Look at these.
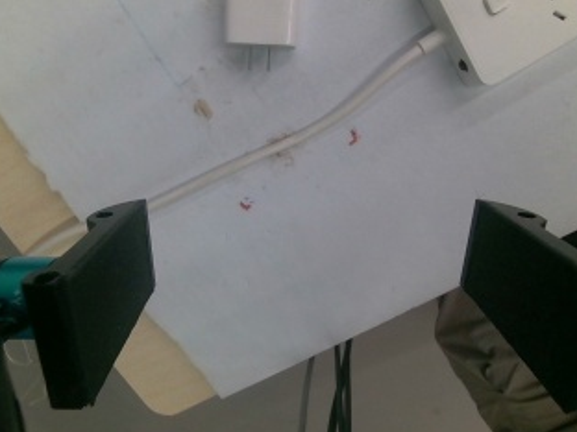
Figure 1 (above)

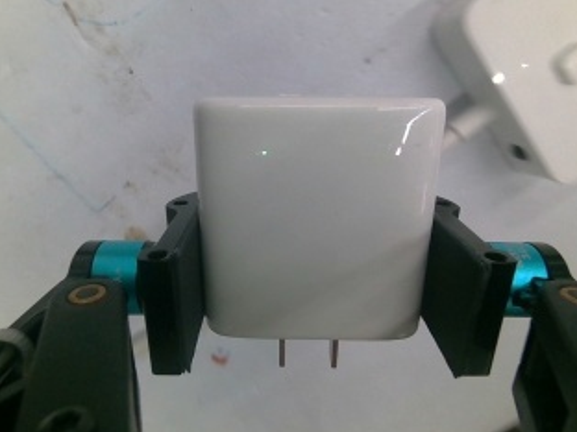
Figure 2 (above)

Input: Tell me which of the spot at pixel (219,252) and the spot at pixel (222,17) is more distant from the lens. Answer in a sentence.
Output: I'd go with the spot at pixel (222,17).
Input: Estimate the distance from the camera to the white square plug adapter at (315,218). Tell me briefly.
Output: Around 8.4 centimeters.
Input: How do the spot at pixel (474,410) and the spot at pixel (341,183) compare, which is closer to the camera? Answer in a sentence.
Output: The spot at pixel (341,183) is nearer.
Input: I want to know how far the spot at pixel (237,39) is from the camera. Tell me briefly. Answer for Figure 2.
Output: Approximately 18.1 centimeters.
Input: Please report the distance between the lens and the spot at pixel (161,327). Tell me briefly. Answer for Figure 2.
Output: Somewhere near 7.7 centimeters.
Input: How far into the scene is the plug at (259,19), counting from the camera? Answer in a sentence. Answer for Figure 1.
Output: I'd estimate 25.7 centimeters.
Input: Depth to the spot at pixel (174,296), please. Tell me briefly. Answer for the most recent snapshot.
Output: Roughly 7.5 centimeters from the viewpoint.
